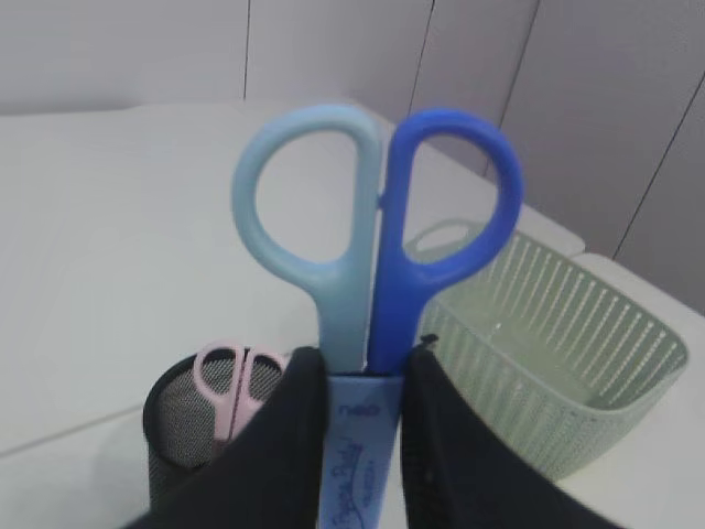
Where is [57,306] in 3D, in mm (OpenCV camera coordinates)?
(-248, 51, 460)

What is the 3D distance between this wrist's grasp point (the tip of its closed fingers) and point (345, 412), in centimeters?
0.9

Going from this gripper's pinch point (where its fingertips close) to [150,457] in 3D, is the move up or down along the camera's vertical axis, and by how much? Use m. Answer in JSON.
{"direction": "down", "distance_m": 0.070}

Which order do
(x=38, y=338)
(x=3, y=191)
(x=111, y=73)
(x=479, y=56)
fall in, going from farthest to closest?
(x=479, y=56) → (x=111, y=73) → (x=3, y=191) → (x=38, y=338)

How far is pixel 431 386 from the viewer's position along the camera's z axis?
0.324 ft

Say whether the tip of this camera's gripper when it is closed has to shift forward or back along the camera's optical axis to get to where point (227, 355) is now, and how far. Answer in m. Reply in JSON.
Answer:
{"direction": "forward", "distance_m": 0.180}

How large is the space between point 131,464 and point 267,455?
0.32 m

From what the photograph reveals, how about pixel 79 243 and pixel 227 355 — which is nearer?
pixel 227 355

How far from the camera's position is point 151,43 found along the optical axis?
82.6cm

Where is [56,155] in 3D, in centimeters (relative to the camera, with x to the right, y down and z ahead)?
(-36.7, -11.2, 67.9)

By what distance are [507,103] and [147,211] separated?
1.04 meters

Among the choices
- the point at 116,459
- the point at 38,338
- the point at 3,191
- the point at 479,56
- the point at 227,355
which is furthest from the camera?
the point at 479,56

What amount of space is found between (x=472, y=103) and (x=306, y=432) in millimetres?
1316

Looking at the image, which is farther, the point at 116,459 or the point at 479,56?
the point at 479,56

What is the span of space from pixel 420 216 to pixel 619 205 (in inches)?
27.90

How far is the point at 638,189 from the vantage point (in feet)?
3.82

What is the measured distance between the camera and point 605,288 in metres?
0.46

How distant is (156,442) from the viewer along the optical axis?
0.852 ft

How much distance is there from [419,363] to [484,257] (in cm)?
2.5

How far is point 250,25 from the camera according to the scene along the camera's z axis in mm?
900

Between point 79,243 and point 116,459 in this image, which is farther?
point 79,243

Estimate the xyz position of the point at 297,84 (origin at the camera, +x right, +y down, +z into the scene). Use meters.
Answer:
(-0.102, -0.301, 1.010)

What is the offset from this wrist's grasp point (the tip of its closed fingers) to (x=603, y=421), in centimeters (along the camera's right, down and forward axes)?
(15.3, 7.7, 22.0)

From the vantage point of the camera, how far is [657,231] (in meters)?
1.16

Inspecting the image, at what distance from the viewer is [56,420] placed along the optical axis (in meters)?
0.37

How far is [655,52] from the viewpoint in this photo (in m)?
1.08
